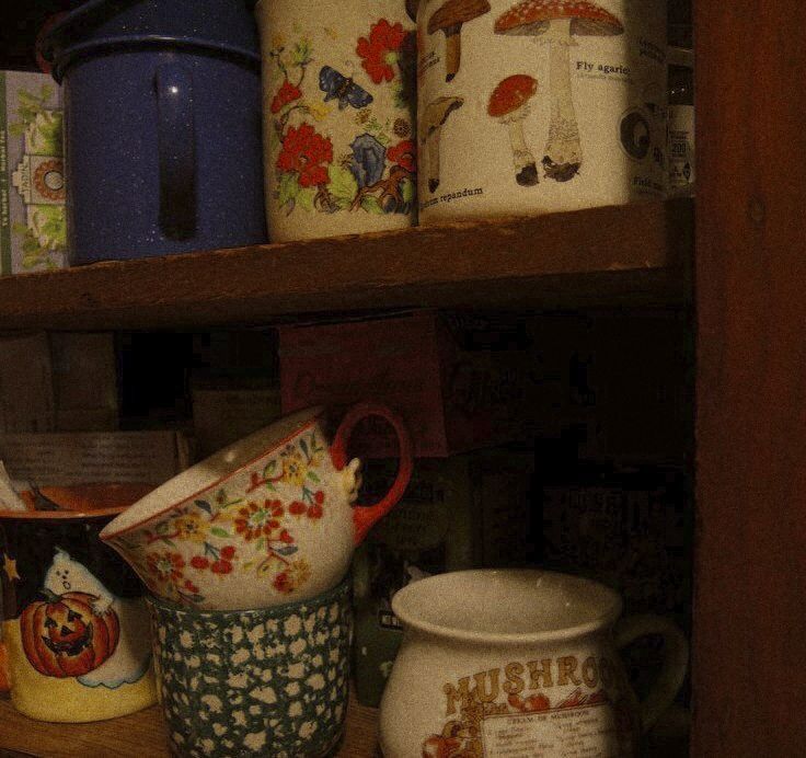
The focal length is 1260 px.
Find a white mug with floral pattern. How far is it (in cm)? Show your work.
Pixel: (258, 517)
Edges: (136, 570), (410, 451)
Size in pixels = sqrt((410 - 136)**2 + (570 - 451)**2) = 299 px
Actual size ~ 13.5 cm
Depth = focal length * actual size / size in pixels = 1260 * 13.5 / 299 = 56.9 cm
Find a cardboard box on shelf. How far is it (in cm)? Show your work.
Pixel: (417, 379)
Edges: (281, 359), (547, 397)
Size in pixels = sqrt((547 - 281)**2 + (397 - 359)**2) = 269 px
Actual size ~ 13.6 cm
Depth = focal length * actual size / size in pixels = 1260 * 13.6 / 269 = 63.7 cm
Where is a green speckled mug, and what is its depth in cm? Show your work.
Pixel: (255, 677)
Edges: (159, 686), (347, 668)
Size in pixels = sqrt((347 - 159)**2 + (686 - 668)**2) = 189 px
Actual size ~ 8.7 cm
Depth = focal length * actual size / size in pixels = 1260 * 8.7 / 189 = 58.0 cm
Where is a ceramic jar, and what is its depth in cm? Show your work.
Pixel: (518, 669)
Edges: (393, 669), (684, 669)
Size in pixels = 684 - 393 = 291 px
Actual size ~ 12.0 cm
Depth = focal length * actual size / size in pixels = 1260 * 12.0 / 291 = 52.0 cm
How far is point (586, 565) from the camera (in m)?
0.643
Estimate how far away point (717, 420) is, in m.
0.427
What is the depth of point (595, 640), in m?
0.528
